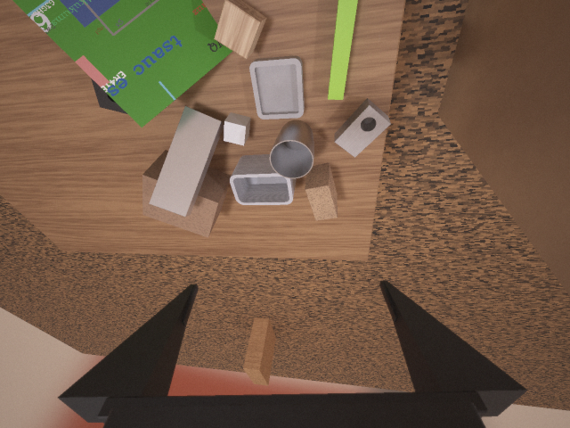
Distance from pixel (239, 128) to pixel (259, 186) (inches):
4.7 inches
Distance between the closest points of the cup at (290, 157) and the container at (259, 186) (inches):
0.2 inches
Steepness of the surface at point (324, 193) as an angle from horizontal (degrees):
1 deg
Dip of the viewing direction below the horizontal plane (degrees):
46 deg
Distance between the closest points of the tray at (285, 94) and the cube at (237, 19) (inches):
0.3 inches
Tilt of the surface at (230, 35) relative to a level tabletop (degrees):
0 deg
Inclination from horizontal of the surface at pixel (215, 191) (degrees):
90 deg
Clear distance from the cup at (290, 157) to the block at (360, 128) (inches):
1.2 inches
